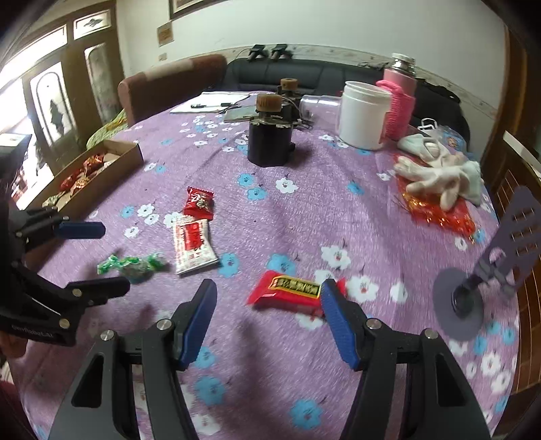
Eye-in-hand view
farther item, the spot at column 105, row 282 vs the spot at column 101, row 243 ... The spot at column 101, row 243
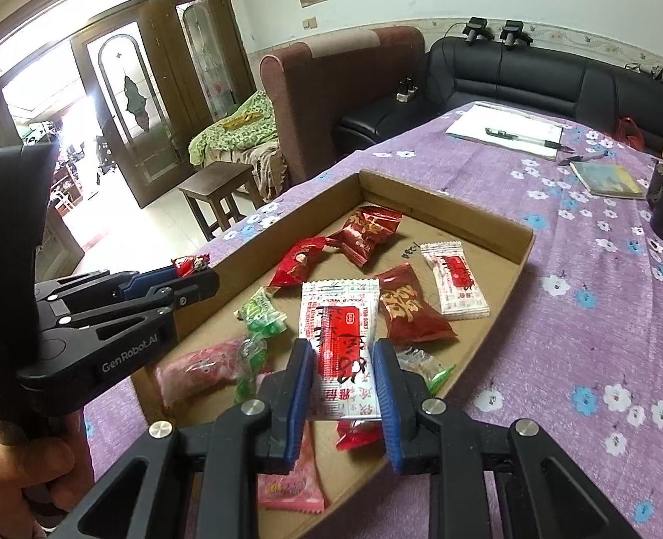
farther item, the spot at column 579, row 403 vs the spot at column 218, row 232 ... The spot at column 218, row 232
